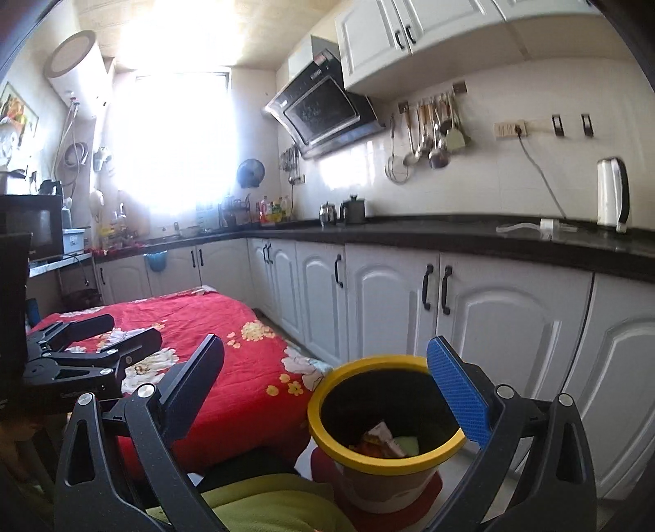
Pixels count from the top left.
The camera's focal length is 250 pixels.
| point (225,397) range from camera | 29.9 cm. |
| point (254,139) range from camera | 236.4 cm. |
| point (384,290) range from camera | 78.0 cm. |
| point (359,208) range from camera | 150.5 cm. |
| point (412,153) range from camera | 117.9 cm. |
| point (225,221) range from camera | 225.6 cm. |
